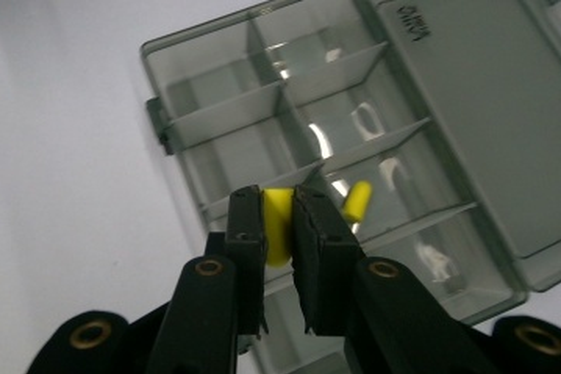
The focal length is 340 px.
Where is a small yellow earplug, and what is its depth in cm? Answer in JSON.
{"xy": [277, 196], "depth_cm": 9.0}
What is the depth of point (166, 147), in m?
0.198
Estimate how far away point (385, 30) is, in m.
0.187
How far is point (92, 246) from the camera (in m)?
0.206
